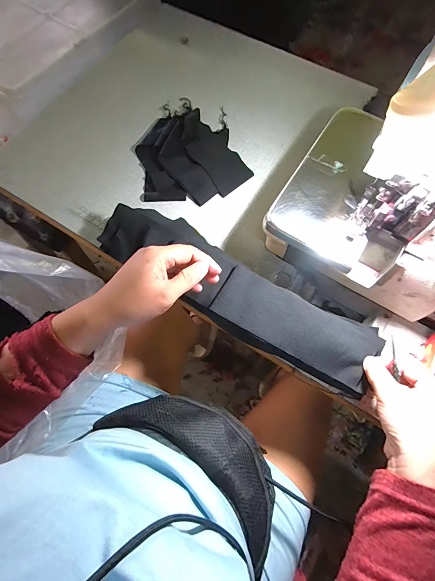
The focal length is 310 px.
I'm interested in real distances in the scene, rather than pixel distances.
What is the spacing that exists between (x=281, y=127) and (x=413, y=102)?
0.392m

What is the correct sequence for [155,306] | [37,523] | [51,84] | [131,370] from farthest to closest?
[51,84] > [131,370] > [155,306] > [37,523]

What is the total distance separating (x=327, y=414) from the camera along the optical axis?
530 millimetres

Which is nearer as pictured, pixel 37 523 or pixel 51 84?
pixel 37 523

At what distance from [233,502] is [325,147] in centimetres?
44.3

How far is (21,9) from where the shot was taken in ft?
2.079

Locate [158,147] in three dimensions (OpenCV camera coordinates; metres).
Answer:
(-0.096, -0.231, 0.496)

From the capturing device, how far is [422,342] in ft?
1.345

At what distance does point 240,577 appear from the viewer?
0.234 meters

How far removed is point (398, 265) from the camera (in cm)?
33.0

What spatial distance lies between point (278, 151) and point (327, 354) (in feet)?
1.165

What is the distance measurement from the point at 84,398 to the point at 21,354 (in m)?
0.218

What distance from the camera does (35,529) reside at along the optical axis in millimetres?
187

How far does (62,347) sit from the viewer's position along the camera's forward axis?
284 mm

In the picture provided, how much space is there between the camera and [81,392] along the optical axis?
47.2 centimetres

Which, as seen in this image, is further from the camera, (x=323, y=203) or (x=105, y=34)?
(x=105, y=34)

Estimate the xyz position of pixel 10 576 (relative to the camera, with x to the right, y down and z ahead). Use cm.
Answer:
(-11.1, 15.3, 16.4)

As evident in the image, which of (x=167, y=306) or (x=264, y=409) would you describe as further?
(x=264, y=409)

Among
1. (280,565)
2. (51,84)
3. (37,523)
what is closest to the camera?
(37,523)

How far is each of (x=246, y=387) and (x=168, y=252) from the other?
2.936 feet

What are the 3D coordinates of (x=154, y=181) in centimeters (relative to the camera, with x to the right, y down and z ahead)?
(-10.2, -17.8, 49.7)

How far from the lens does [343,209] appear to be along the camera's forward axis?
35.1 centimetres

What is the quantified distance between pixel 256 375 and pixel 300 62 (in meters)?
0.872
